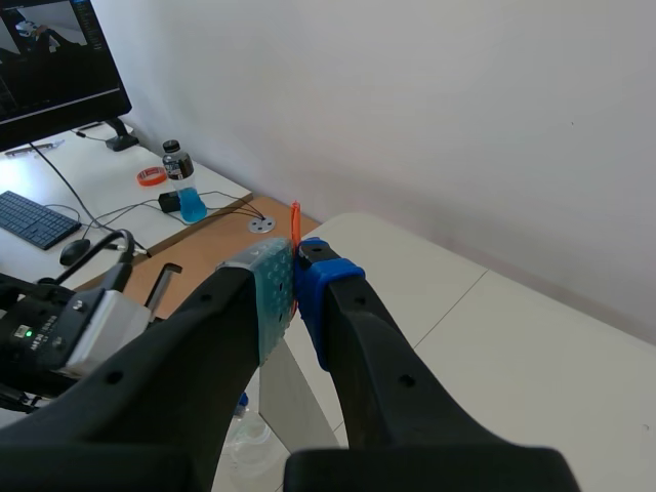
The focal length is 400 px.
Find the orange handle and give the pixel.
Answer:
(296,220)

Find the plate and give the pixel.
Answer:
(297, 411)

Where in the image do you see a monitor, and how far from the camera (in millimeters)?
(57,57), 1145 millimeters

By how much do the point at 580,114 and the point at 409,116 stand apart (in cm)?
27.3

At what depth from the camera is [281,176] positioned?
109.0 cm

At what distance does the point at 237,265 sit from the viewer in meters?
0.103

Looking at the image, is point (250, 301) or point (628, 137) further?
point (628, 137)

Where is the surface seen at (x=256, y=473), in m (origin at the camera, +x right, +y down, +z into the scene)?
(-0.077, 0.226, 0.392)

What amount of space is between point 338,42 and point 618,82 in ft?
1.484

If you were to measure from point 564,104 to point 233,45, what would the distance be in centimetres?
73.9

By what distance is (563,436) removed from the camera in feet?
1.304

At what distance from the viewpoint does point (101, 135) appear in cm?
162.2

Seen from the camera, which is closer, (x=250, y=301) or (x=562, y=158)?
(x=250, y=301)

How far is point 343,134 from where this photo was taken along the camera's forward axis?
0.841 m

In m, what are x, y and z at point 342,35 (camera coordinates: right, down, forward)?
(0.015, -0.373, 0.712)

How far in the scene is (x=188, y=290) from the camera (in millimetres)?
916

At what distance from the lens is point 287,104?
914 millimetres

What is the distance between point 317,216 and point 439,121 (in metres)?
0.480

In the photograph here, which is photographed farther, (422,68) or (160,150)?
(160,150)

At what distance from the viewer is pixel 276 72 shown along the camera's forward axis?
885 mm
